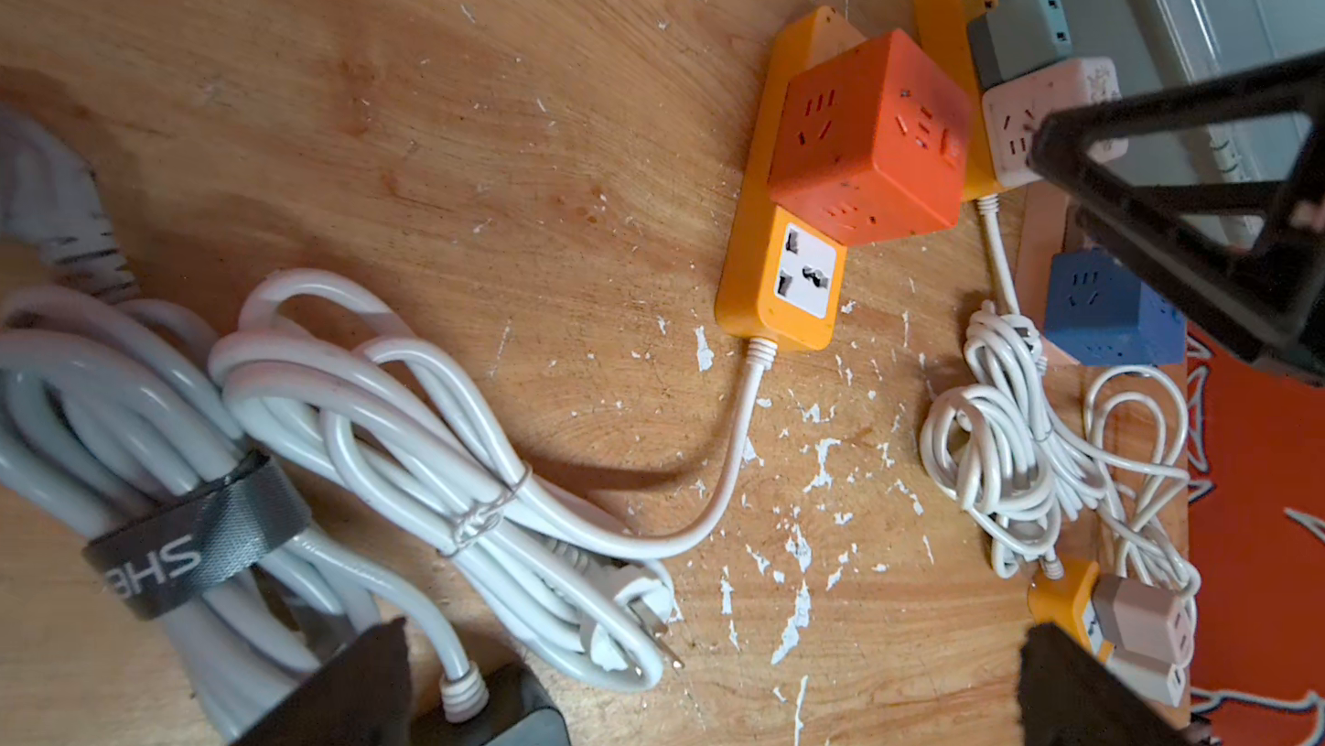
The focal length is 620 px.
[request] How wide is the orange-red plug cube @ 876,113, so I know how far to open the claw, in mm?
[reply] 77 mm.
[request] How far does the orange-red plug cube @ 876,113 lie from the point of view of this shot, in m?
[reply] 0.233 m.
